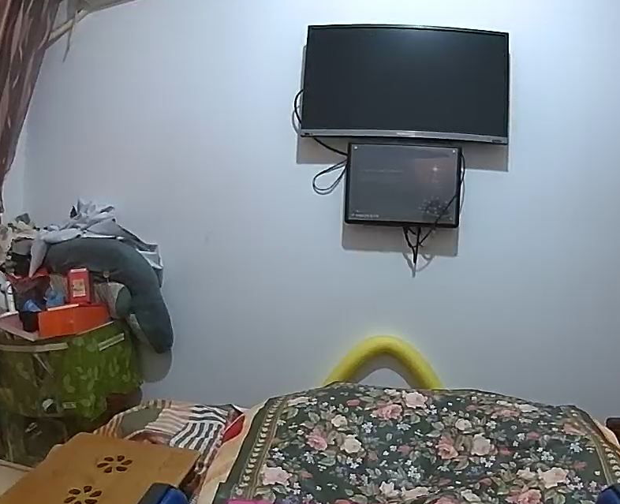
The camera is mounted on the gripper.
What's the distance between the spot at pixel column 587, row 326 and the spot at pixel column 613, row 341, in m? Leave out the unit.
0.14
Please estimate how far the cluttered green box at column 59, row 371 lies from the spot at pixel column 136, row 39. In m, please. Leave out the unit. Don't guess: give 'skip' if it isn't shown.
1.38
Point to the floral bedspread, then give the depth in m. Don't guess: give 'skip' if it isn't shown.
column 430, row 450, 0.88 metres
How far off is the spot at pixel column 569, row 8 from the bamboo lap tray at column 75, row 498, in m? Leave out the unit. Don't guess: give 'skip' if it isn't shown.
2.21
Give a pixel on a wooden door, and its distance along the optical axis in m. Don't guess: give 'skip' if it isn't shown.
skip
